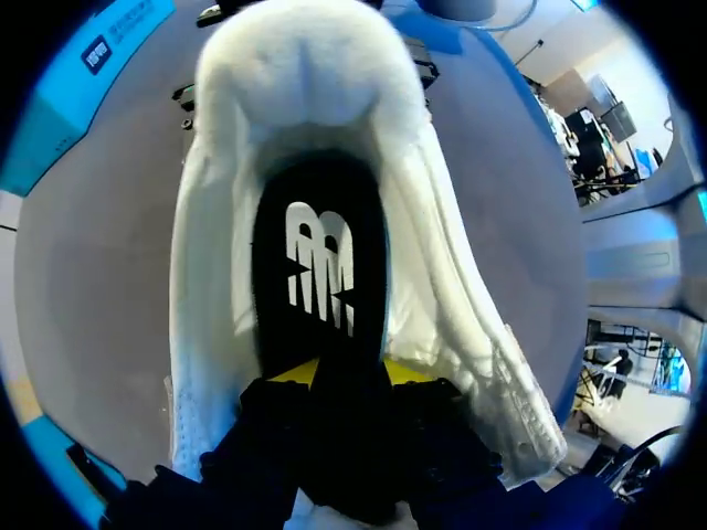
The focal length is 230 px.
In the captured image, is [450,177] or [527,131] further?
[527,131]

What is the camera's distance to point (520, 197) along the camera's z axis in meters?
0.173

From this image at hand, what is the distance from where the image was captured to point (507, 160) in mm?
173

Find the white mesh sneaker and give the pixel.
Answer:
[453,299]

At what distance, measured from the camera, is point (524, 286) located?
0.167m

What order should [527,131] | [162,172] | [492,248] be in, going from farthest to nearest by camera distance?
[527,131] → [492,248] → [162,172]

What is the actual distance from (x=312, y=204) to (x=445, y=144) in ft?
0.444

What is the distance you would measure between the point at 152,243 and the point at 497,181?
277 mm

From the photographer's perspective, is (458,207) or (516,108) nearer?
(458,207)

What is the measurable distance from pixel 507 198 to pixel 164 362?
30.4cm

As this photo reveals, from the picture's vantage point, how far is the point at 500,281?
16.1 centimetres

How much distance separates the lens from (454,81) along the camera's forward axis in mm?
171

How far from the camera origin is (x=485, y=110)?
175mm

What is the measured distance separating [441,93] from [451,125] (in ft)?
0.142

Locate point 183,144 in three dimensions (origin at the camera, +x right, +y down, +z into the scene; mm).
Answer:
(-126, -94, 122)

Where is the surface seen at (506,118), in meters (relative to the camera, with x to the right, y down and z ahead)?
(0.178, -0.174, 0.181)

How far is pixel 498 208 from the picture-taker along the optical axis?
0.542 ft

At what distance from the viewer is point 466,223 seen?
0.516ft
